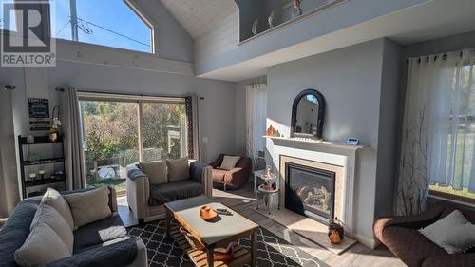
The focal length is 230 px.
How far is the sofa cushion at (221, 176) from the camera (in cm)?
478.9
